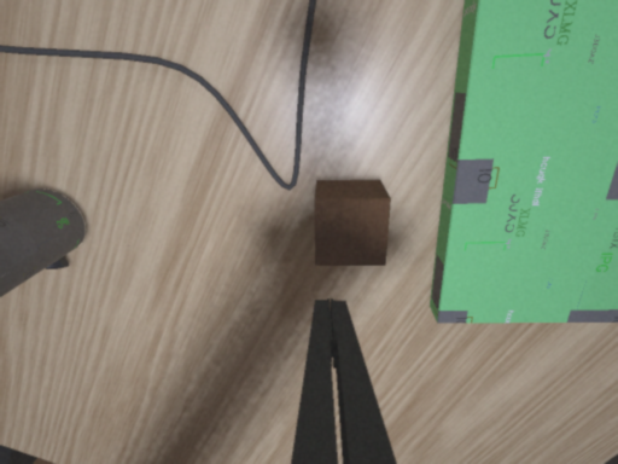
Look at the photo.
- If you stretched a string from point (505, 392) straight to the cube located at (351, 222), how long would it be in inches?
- 9.7 inches
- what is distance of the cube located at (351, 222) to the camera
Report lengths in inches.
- 8.2 inches
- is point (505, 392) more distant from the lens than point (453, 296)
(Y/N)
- Y
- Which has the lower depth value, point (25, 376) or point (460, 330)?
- Point (460, 330)
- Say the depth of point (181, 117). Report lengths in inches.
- 9.2 inches
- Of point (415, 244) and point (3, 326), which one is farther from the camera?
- Point (3, 326)
